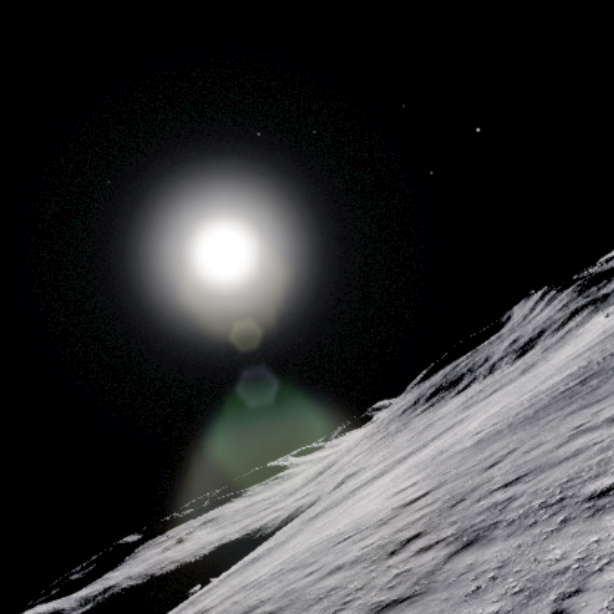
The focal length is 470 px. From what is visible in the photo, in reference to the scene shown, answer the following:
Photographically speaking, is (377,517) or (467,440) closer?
(377,517)

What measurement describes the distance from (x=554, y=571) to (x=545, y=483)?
3285 mm

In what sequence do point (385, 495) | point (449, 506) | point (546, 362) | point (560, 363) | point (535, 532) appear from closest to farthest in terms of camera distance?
point (535, 532) → point (449, 506) → point (385, 495) → point (560, 363) → point (546, 362)

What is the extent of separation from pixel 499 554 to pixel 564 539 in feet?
2.97

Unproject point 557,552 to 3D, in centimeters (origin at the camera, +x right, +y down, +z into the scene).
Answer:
(284, 287, 554)

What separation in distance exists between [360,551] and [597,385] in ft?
27.0

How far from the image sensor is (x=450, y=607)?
18.1ft

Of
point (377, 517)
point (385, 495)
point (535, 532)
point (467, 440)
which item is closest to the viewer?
point (535, 532)

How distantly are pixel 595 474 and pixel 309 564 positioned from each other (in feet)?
25.3

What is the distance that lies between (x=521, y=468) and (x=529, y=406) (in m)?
8.44

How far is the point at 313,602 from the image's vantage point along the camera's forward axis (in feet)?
28.0

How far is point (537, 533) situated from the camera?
634cm

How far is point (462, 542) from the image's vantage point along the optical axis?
24.6 ft

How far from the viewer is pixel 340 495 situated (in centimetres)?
6145

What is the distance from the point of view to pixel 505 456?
1172 cm

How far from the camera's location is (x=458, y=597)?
5.70 m

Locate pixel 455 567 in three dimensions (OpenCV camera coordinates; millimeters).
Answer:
(2079, 3753, 6649)

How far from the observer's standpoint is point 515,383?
66052 millimetres

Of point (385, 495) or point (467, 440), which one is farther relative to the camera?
point (467, 440)

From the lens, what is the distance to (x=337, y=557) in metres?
11.1

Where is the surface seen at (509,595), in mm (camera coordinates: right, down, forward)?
(2178, 3173, 5116)

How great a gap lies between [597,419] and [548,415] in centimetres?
354

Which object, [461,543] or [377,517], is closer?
[461,543]
